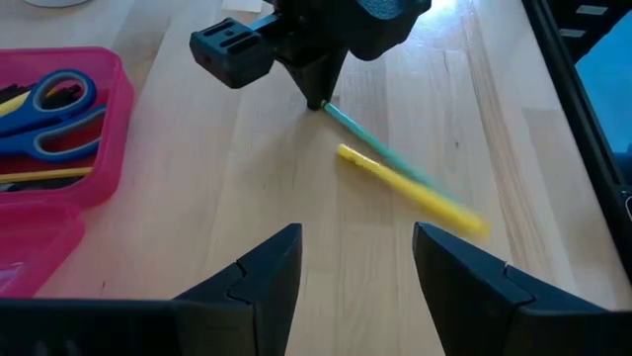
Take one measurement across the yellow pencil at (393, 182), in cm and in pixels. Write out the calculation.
Actual size ~ 14.1 cm
Opposite edges: (338, 152), (487, 233)
Size in pixels = sqrt((487 - 338)**2 + (233 - 152)**2) = 170 px
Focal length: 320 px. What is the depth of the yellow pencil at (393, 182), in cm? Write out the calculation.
Distance from the camera = focal length * actual size / size in pixels = 320 * 14.1 / 170 = 26.5 cm
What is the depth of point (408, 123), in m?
0.304
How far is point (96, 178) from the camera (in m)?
0.228
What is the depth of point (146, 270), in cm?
23.3
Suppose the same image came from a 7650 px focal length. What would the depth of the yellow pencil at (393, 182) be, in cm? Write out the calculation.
Distance from the camera = focal length * actual size / size in pixels = 7650 * 14.1 / 170 = 634.5 cm
